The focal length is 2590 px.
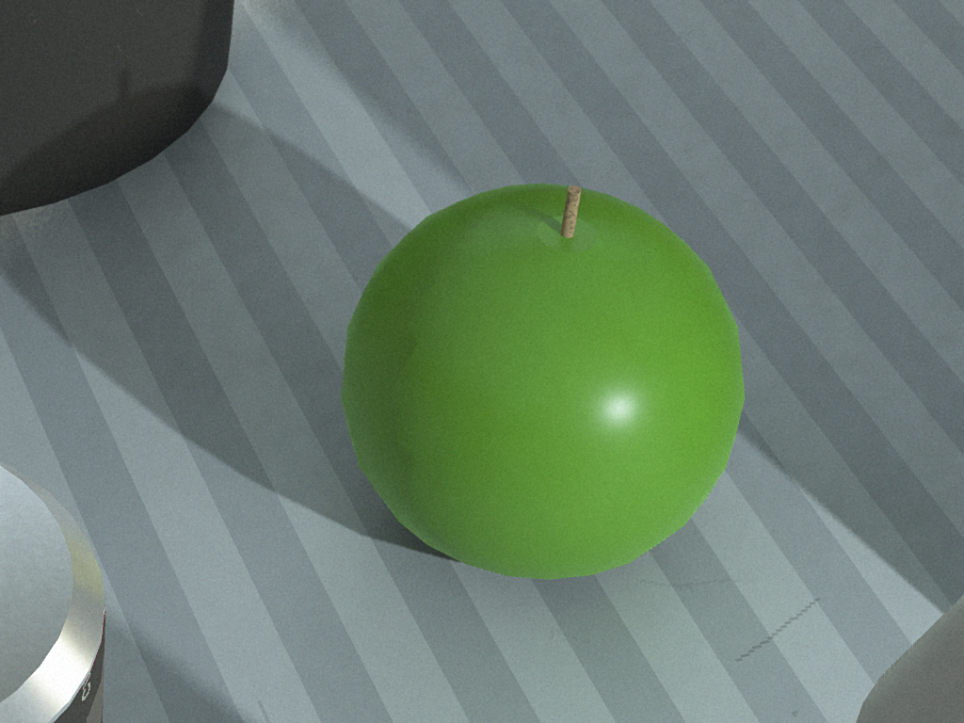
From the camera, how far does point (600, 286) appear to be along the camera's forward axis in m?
0.471

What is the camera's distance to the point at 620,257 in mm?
477

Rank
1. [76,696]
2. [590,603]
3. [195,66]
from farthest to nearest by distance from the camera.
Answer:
[195,66] > [590,603] > [76,696]

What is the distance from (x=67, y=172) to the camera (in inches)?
22.97

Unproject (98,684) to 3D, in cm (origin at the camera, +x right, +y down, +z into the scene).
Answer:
(-4.9, 4.1, 32.9)

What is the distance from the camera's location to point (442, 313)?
471 mm

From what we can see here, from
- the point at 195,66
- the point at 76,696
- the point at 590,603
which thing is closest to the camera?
the point at 76,696

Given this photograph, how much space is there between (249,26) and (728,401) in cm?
21.7

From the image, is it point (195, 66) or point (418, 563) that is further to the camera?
point (195, 66)

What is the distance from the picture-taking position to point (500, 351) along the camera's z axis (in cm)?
46.5

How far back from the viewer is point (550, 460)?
0.466 metres

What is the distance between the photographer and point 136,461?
0.524 meters

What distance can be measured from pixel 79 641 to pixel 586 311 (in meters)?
0.167

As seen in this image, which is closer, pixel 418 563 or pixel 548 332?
pixel 548 332

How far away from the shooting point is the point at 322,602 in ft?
1.639

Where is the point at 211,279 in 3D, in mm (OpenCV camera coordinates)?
(-60, -18, 572)

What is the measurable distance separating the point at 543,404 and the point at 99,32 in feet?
0.522

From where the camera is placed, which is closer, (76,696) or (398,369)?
(76,696)

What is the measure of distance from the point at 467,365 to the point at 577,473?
2.8cm

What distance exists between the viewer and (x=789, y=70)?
0.664 meters

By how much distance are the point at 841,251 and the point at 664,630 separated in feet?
0.451

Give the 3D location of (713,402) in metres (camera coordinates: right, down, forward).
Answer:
(0.043, 0.008, 0.479)

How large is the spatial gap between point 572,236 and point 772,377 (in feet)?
0.341
